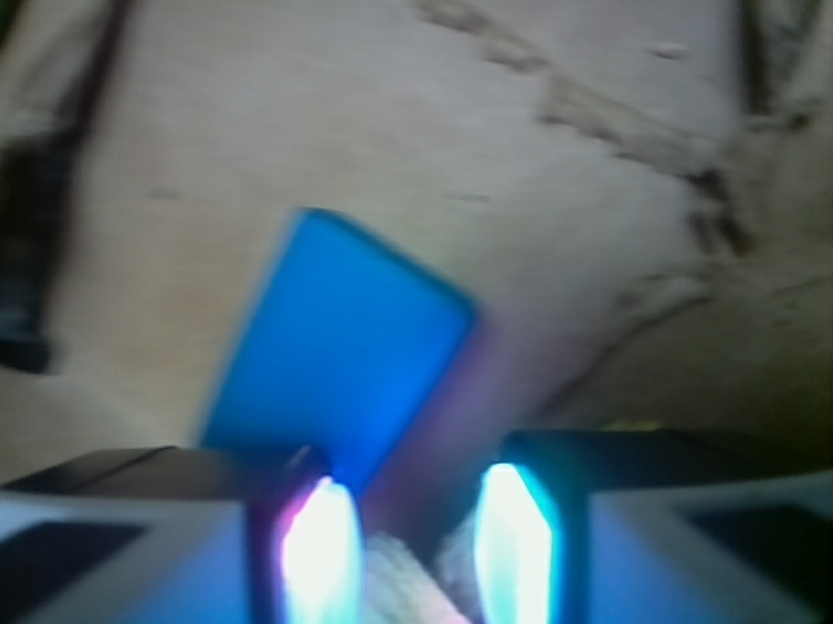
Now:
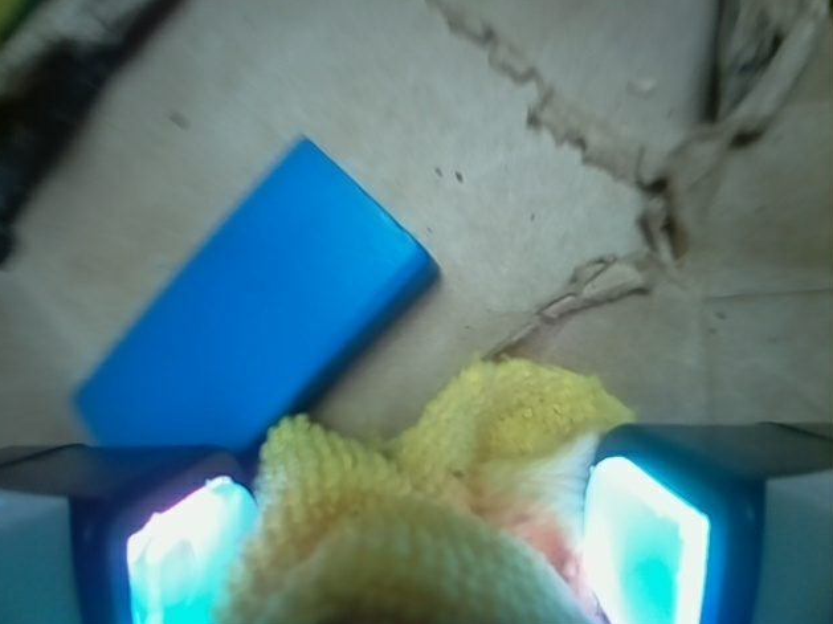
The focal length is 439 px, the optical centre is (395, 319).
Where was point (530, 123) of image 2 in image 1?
[548, 122]
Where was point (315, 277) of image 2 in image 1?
[357, 359]
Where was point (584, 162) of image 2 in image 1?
[618, 157]
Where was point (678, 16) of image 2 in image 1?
out of view
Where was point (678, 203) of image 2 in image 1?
[737, 205]
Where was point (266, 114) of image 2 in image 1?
[253, 168]
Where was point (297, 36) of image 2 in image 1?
[259, 67]
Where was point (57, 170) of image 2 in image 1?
[64, 268]
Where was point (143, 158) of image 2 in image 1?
[143, 240]
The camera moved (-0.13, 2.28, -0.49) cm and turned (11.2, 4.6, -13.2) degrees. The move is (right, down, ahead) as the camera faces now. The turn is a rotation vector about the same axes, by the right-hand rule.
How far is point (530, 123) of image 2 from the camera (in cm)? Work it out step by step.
Match in image 1: (548, 122)
Lens distortion: small
Corrected for the turn = (548, 122) rotated by (-11.2, -4.6, 13.2) degrees = (530, 253)
Shift in y = 253 - 123 = 130 px
Pixels from centre = 253 - 319 = -66 px
Depth = (focal length * move down - pixels from centre * move ahead) / shift = (439 * 2.28 - (-66) * (-0.49)) / 130 = (1000.92 - 32.34) / 130 = 968.58 / 130 = 7.5 cm
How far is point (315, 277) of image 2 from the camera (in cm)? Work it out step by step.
Match in image 1: (357, 359)
Lens distortion: small
Corrected for the turn = (357, 359) rotated by (-11.2, -4.6, 13.2) degrees = (301, 434)
Shift in y = 434 - 277 = 157 px
Pixels from centre = 434 - 319 = 115 px
Depth = (focal length * move down - pixels from centre * move ahead) / shift = (439 * 2.28 - 115 * (-0.49)) / 157 = (1000.92 - (-56.35)) / 157 = 1057.27 / 157 = 6.7 cm
